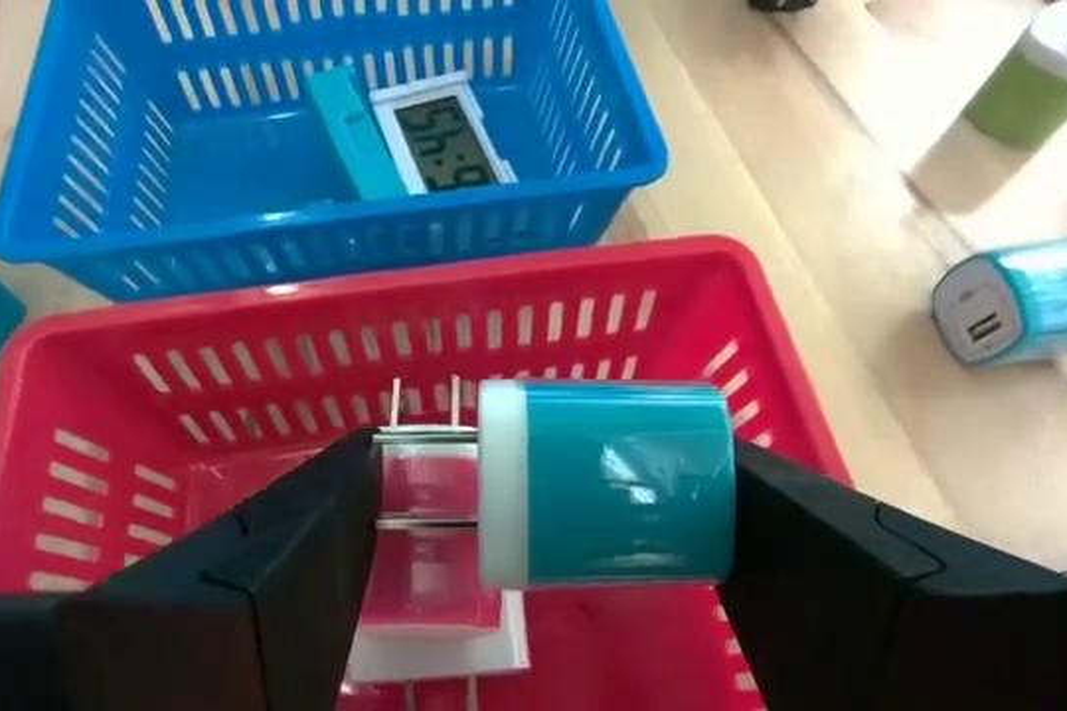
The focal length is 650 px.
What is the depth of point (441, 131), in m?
0.214
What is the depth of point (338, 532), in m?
0.082
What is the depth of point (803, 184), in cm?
22.2
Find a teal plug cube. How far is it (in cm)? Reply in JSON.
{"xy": [607, 484], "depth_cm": 8.6}
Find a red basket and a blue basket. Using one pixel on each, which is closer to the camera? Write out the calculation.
Red basket: pixel (115, 403), depth ≈ 14.5 cm
Blue basket: pixel (212, 188), depth ≈ 21.9 cm
Compare the depths: 14.5 < 21.9
Closer to the camera: red basket
